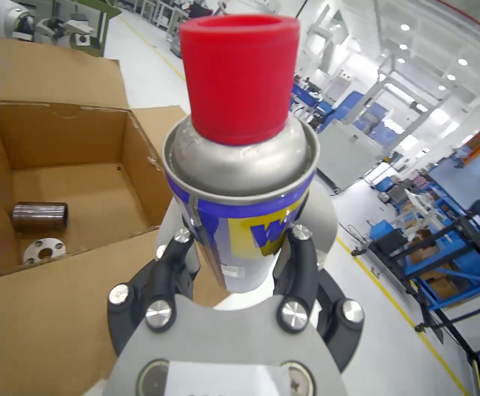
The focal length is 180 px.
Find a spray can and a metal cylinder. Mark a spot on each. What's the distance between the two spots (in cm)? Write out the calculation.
Spray can: pixel (240, 161), depth ≈ 6.3 cm
Metal cylinder: pixel (29, 216), depth ≈ 28.3 cm
Offset in the image plane ≈ 34.2 cm
Depth offset = 28.3 − 6.3 = 22.0 cm
Straight-line distance = √(offset in the image plane² + depth offset²) = √(34.2² + 22.0²) = 40.7 cm
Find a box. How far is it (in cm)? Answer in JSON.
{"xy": [74, 143], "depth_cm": 38.5}
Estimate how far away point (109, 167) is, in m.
0.465
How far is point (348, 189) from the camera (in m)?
3.642
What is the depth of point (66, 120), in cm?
34.2
